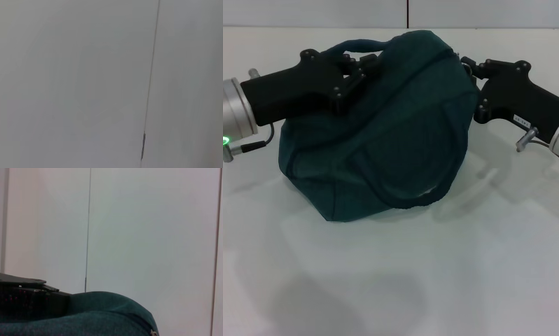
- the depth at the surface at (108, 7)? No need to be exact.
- 508 mm
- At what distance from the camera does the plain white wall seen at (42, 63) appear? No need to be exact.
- 425 mm
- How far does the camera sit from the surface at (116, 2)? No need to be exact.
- 523 mm
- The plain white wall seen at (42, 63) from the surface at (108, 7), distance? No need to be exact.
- 131 mm
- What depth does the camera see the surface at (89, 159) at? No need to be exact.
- 520 mm
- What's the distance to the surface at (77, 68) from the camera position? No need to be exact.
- 476 mm
